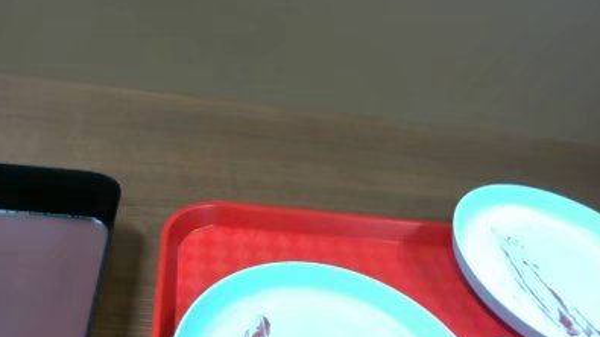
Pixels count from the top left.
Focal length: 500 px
Quick one: depth of the surface at x=245, y=126?
around 56.1 cm
What's the range from the camera to the surface at x=170, y=222?
around 35.7 cm
Measure how far the surface at x=530, y=275 and the surface at x=151, y=163 are from each other.
around 33.9 cm
